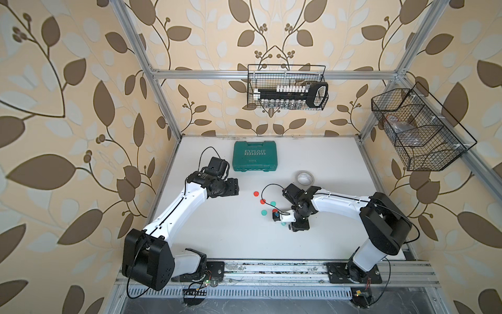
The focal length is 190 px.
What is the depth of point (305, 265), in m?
0.784
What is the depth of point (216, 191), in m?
0.621
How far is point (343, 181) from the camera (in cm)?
99.5
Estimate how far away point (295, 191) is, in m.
0.743
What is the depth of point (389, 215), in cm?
50.0
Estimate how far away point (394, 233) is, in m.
0.460
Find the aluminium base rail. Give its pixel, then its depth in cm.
(405, 280), 74.4 cm
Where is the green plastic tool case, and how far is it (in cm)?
(262, 156), 107.5 cm
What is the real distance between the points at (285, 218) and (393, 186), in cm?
61.9
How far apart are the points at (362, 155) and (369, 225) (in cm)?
77.7
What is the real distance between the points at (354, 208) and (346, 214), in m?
0.049
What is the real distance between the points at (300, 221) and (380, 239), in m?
0.337
